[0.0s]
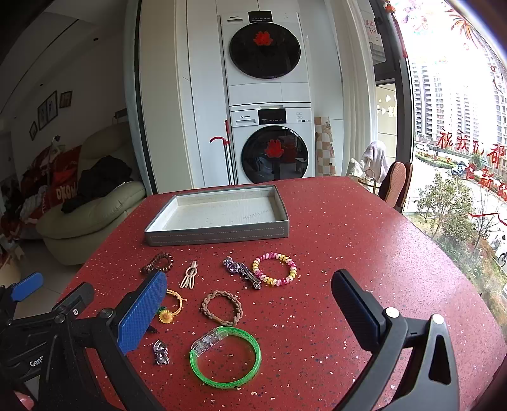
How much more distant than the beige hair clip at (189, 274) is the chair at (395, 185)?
That's about 42.6 cm.

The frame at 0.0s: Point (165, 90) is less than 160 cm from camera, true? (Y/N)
Y

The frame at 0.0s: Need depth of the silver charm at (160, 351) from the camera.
The camera is 16.9 cm from the silver charm at (160, 351).

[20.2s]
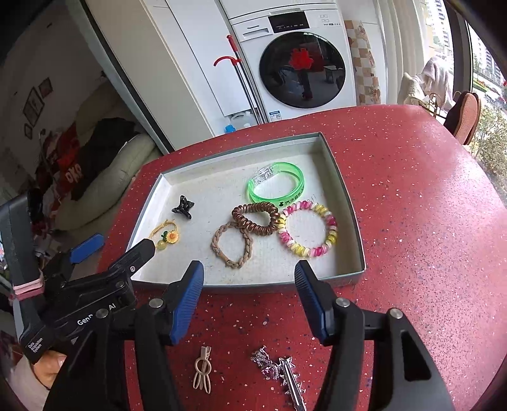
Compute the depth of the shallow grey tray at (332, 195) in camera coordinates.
Looks like 22.2 cm.

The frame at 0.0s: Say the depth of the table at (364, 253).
29.3 cm, roughly.

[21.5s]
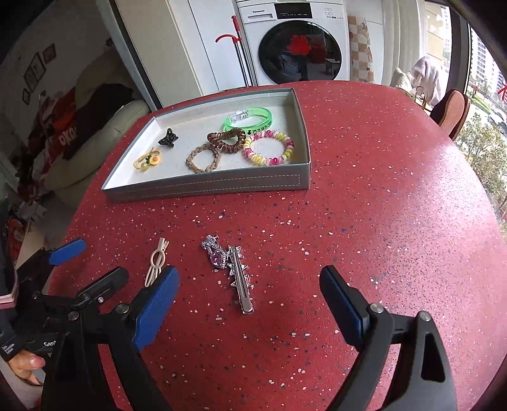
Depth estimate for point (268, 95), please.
It's roughly 29.9 cm from the lens.

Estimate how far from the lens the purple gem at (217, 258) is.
The purple gem at (217, 258) sits about 16.8 cm away.

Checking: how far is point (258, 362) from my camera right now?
That's 12.0 cm.

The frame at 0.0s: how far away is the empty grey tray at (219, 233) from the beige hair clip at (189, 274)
Close to 9.7 cm.

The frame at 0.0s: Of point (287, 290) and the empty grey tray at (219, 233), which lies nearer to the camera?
Point (287, 290) is the nearer one.

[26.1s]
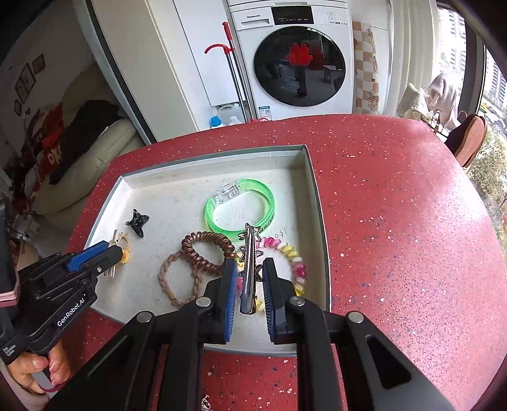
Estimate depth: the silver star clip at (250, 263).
The depth is 13.1 cm.

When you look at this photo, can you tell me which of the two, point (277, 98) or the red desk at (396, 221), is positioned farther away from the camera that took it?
Farther: point (277, 98)

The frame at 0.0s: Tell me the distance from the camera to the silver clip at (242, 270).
Maybe 28.9 cm.

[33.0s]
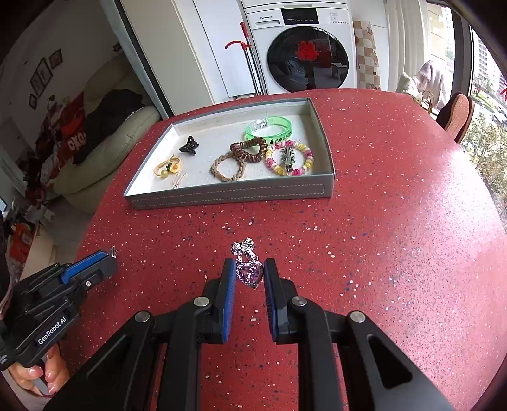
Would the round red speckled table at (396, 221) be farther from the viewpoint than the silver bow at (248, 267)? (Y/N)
Y

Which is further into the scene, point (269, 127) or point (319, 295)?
Point (269, 127) is the more distant one.

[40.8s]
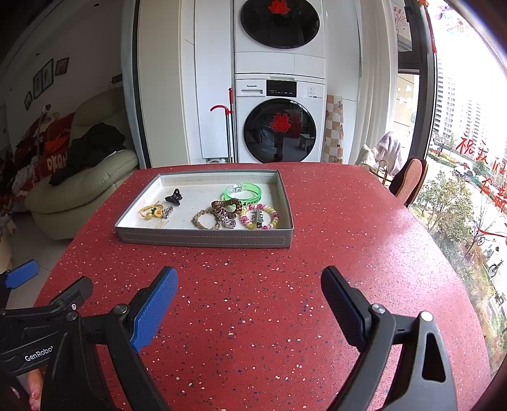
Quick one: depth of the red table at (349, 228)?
Roughly 31.9 cm from the viewpoint.

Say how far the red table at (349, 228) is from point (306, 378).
I get 26.2 cm.

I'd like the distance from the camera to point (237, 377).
Looks like 14.1 cm.

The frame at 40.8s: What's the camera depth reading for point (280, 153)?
Estimated at 131.5 cm.

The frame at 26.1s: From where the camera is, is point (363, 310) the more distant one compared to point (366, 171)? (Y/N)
N

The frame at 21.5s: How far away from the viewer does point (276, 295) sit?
About 14.9 cm.

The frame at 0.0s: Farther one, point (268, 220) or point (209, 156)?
Farther: point (209, 156)

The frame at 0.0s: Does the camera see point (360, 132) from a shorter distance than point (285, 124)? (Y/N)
Y

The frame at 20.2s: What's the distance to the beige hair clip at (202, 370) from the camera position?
Somewhere near 14.9 cm.

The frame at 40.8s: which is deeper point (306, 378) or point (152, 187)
It would be point (152, 187).

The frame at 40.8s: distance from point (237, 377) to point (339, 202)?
~37.0 cm

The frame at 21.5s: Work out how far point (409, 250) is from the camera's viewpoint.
It's about 13.6 cm away.

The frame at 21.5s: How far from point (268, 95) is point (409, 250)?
approx 32.0 cm

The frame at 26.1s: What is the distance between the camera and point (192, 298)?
16.5 cm or so.

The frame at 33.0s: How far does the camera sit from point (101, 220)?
Roughly 31.0 cm.

